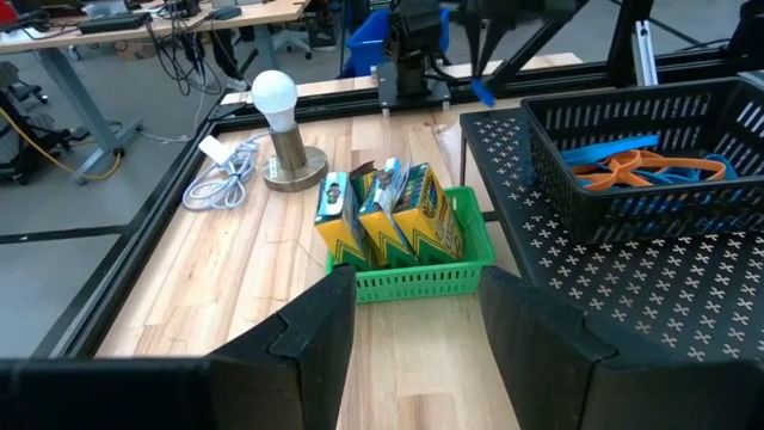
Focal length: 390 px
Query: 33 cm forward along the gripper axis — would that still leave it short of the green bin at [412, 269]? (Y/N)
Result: N
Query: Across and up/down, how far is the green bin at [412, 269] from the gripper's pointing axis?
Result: 1.4 cm to the right, 10.8 cm down
